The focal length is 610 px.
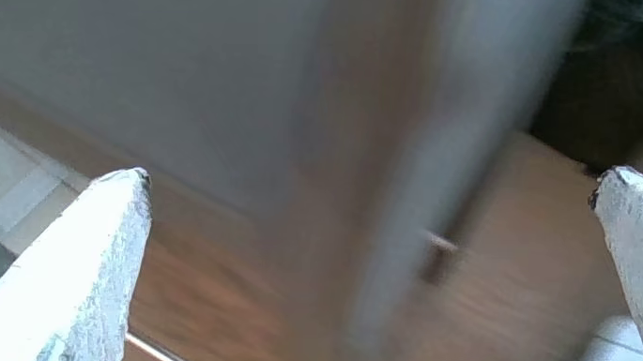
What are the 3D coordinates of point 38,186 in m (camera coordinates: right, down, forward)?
(-0.388, 0.008, 0.838)

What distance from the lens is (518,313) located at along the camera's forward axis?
82.4 centimetres

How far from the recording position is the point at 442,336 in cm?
79.7

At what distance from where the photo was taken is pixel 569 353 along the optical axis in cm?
80.2

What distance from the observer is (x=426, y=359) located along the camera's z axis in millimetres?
778

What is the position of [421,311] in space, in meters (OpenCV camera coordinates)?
(0.135, 0.179, 0.822)

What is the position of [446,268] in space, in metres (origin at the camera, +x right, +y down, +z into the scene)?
(0.176, 0.125, 0.857)

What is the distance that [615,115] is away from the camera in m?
0.885

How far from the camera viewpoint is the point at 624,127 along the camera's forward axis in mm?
887

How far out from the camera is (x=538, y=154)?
0.984m

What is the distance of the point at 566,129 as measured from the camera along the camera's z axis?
0.950 meters

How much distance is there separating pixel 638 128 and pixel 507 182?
0.644 ft

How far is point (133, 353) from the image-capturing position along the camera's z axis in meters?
0.737
